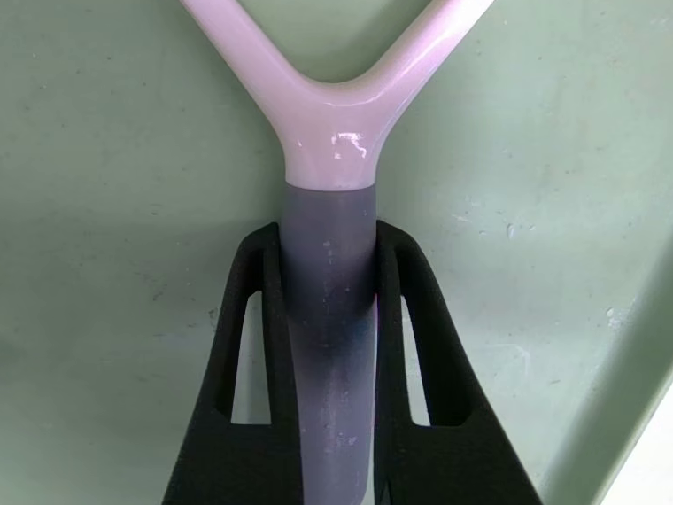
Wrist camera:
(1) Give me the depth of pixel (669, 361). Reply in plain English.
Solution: Pixel (669, 361) lies at roughly 5.8 inches from the camera.
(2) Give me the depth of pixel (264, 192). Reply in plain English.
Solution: Pixel (264, 192) lies at roughly 4.6 inches from the camera.
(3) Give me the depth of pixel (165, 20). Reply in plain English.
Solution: Pixel (165, 20) lies at roughly 4.0 inches from the camera.
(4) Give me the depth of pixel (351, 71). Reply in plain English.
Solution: Pixel (351, 71) lies at roughly 4.3 inches from the camera.
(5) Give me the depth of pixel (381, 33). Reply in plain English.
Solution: Pixel (381, 33) lies at roughly 4.3 inches from the camera.
